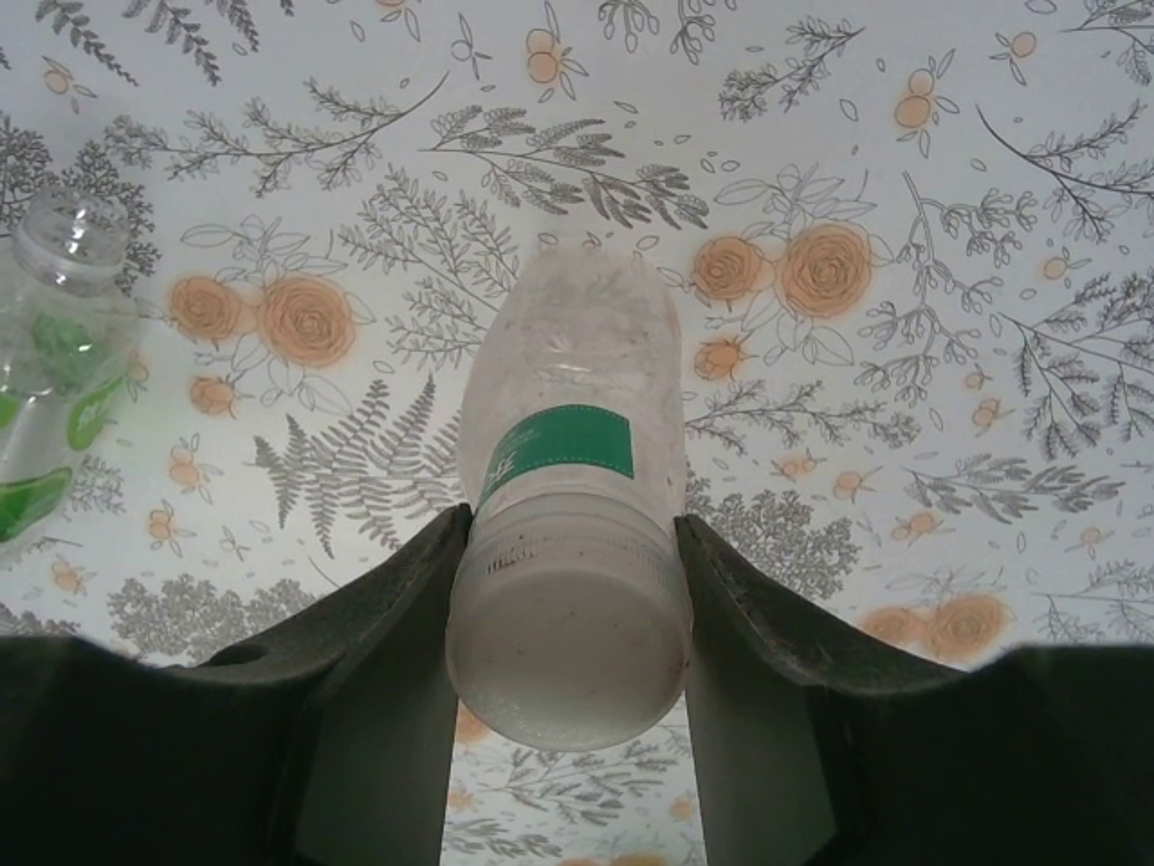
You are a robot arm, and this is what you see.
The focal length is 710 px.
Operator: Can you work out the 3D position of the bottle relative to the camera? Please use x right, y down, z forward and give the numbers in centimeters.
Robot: -0.1, -0.5, 15.2
